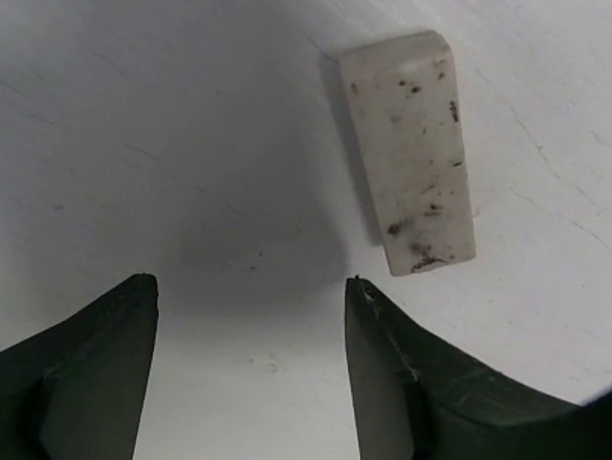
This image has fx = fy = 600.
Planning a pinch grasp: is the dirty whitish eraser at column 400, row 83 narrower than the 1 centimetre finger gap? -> no
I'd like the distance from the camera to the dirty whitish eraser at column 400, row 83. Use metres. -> It's roughly 0.110 metres from the lens.
